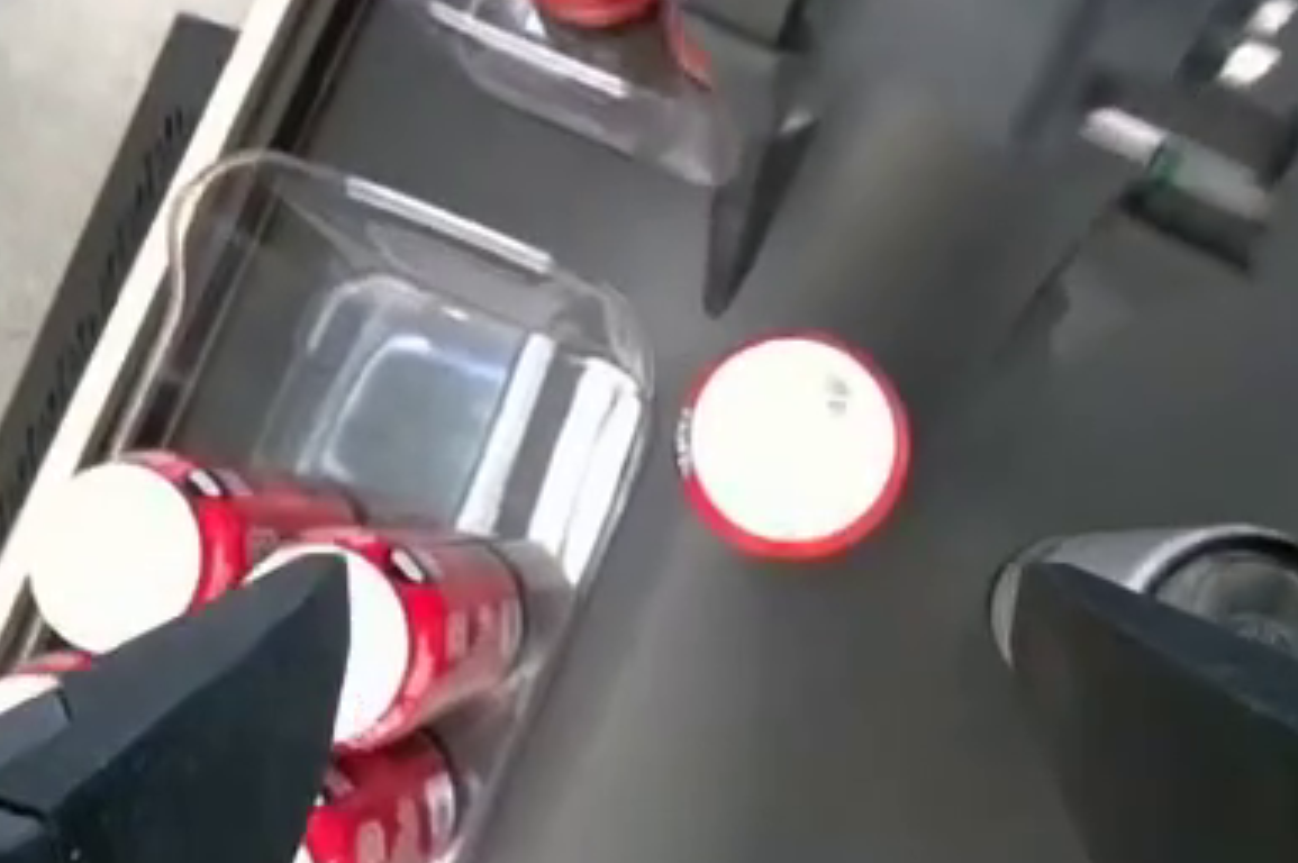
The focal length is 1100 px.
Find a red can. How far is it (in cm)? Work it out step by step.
Position in the image: (436, 588)
Edges: (369, 530), (449, 708)
Apparent span = √((449 − 369)² + (708 − 530)²) = 195 px
Real span ≈ 6.0 cm
Depth = focal length × real span ÷ apparent span = 1100 × 6.0 ÷ 195 = 33.8 cm
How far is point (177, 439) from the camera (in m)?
0.461
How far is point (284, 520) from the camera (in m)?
0.353
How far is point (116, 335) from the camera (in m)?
0.461
